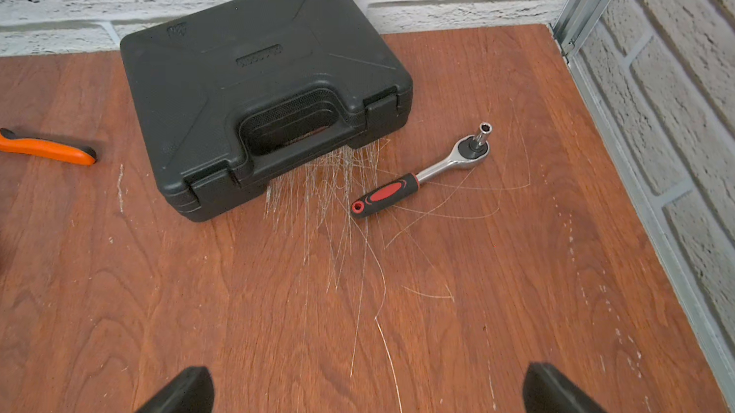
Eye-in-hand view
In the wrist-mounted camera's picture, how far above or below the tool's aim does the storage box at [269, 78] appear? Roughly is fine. 45mm up
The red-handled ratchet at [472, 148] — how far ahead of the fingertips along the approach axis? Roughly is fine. around 253mm
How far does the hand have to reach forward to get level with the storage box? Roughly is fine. around 255mm
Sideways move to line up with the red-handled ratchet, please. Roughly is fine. 94mm to the right
